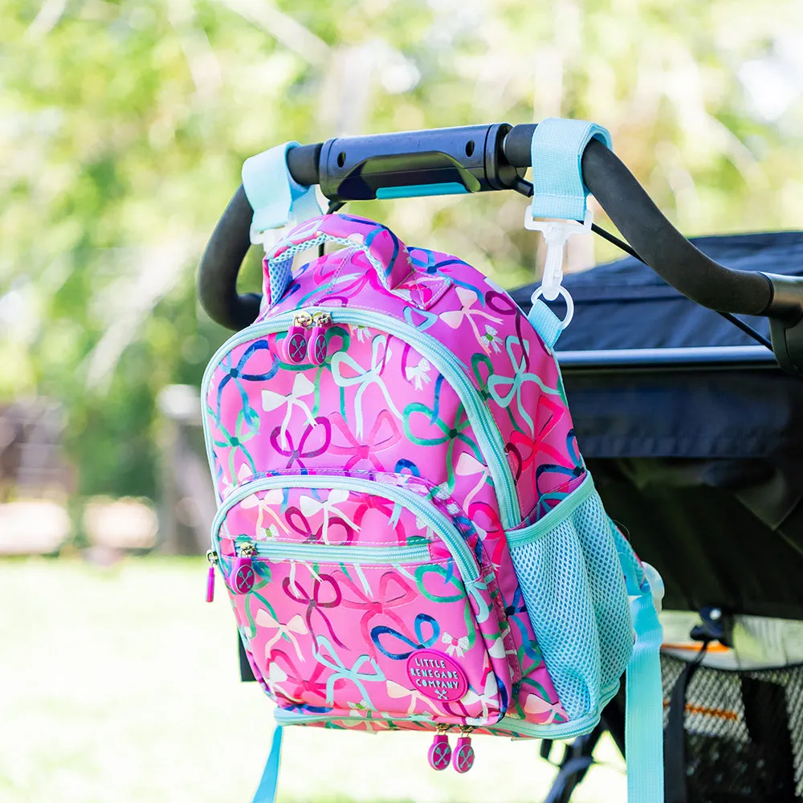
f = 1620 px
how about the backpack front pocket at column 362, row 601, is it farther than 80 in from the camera no
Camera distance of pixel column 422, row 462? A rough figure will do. 38 in or so.
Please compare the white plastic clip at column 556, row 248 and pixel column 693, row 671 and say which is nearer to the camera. That would be the white plastic clip at column 556, row 248.
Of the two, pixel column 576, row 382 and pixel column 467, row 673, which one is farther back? That's pixel column 576, row 382.
